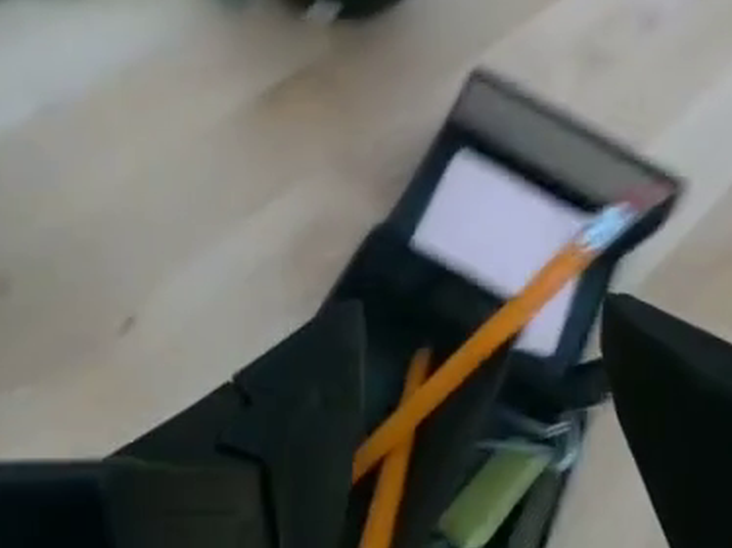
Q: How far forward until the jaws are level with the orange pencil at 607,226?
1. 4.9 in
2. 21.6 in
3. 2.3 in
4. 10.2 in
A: 3.
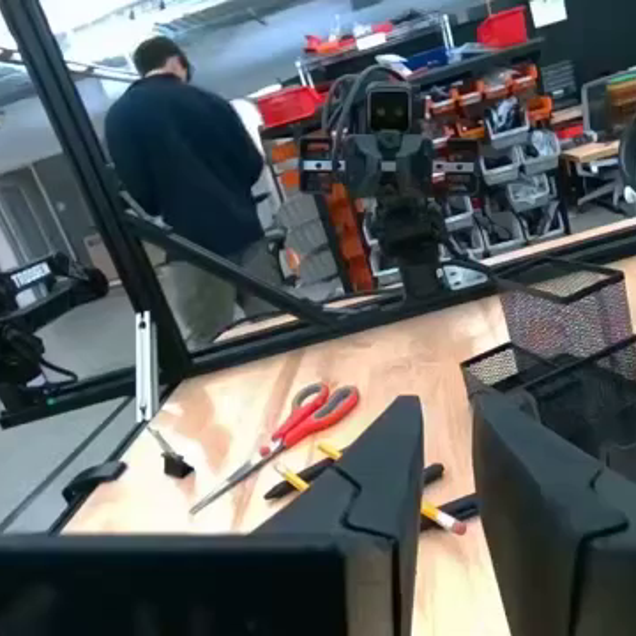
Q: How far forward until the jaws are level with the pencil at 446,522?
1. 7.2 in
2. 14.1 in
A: 1.
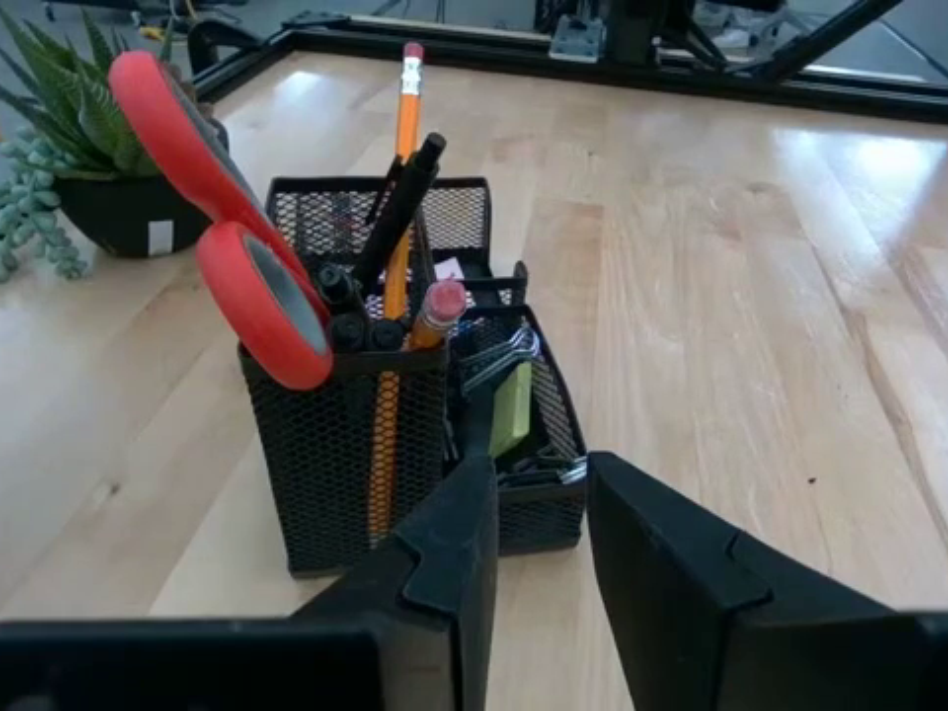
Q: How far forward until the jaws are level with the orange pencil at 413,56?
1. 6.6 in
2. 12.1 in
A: 1.
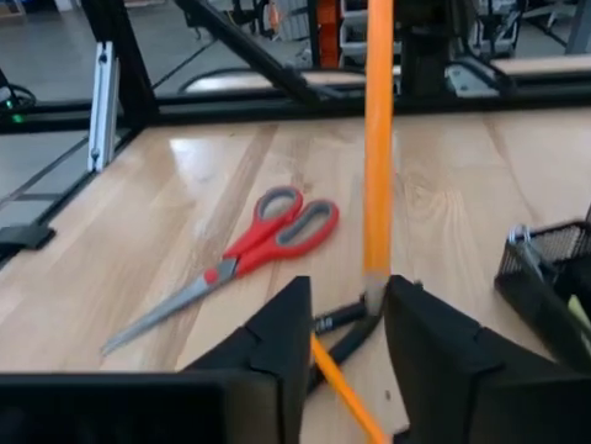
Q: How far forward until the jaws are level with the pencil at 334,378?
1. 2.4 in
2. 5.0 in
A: 1.
